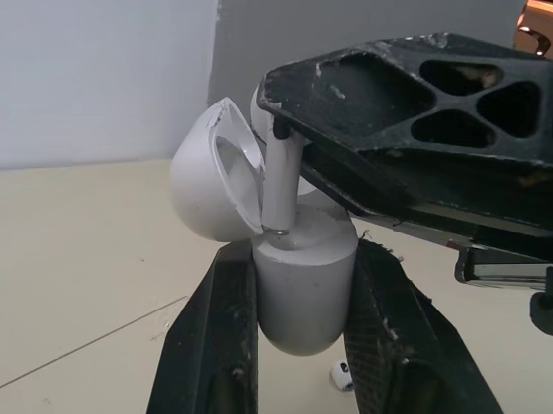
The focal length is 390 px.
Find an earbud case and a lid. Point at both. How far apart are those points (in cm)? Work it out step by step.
Earbud case: pixel (303, 293), depth ≈ 7.3 cm
Lid: pixel (208, 173), depth ≈ 7.1 cm
Gap across the image ≈ 2.8 cm
Depth gap = 7.3 − 7.1 = 0.2 cm
Straight-line distance = √(gap across the image² + depth gap²) = √(2.8² + 0.2²) = 2.8 cm
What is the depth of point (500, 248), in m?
0.075
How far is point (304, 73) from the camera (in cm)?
6.4
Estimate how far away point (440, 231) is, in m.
0.074
